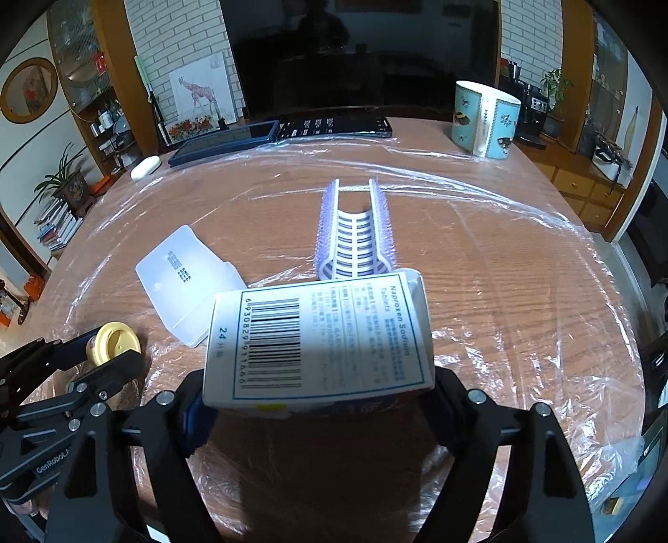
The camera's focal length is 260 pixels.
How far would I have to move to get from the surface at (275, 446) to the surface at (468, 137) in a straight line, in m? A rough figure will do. 0.34 m
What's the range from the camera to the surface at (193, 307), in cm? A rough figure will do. 13 cm
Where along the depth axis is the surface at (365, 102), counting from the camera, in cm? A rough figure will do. 98 cm
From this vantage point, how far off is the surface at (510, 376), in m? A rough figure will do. 0.11 m
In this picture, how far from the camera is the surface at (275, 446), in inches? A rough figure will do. 4 in
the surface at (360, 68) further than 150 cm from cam no
